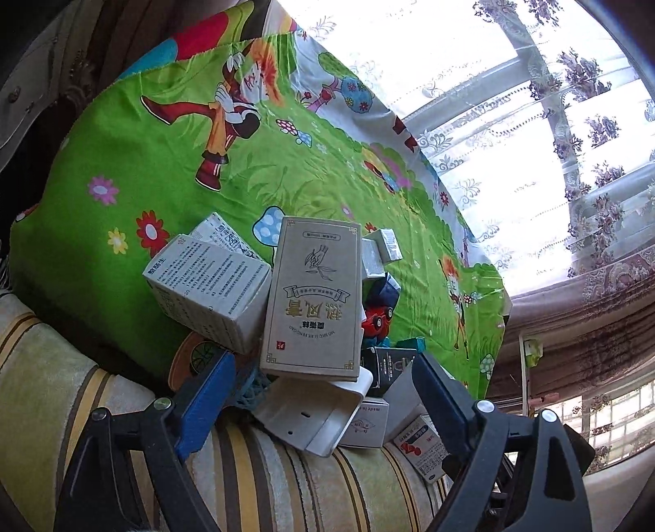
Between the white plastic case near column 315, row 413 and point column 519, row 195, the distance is 90.6 cm.
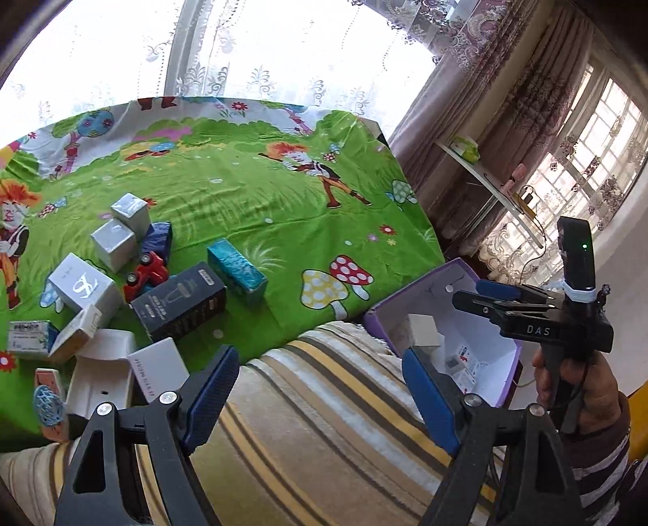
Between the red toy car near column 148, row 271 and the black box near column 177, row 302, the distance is 5.3 cm.
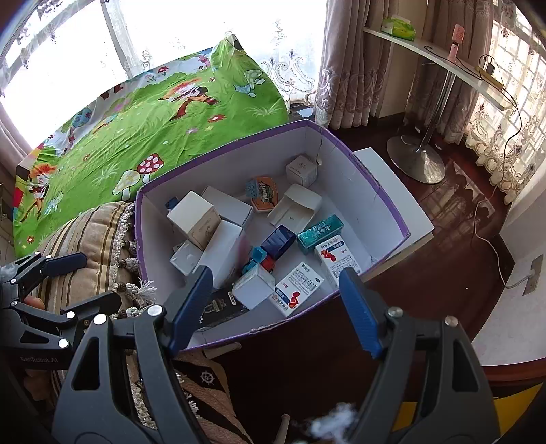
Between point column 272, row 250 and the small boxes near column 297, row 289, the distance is 7.0 cm.
